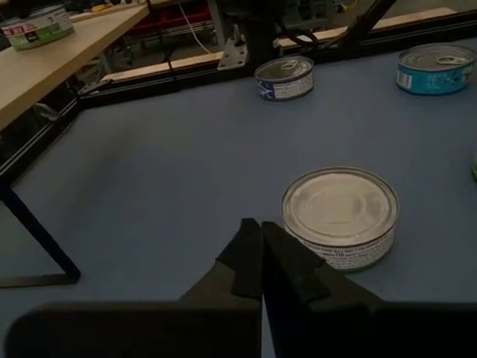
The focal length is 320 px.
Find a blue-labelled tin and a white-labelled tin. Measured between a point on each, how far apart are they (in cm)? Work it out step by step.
Blue-labelled tin: at (436, 65), depth: about 38.0 cm
White-labelled tin: at (341, 207), depth: about 23.9 cm
Gap across the image: about 22.6 cm
Depth gap = 38.0 - 23.9 = 14.1 cm
Total distance = sqrt(gap across the image^2 + depth gap^2) = sqrt(22.6^2 + 14.1^2) = 26.6 cm
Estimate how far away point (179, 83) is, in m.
0.587
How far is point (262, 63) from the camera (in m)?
0.555
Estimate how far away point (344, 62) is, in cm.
52.6
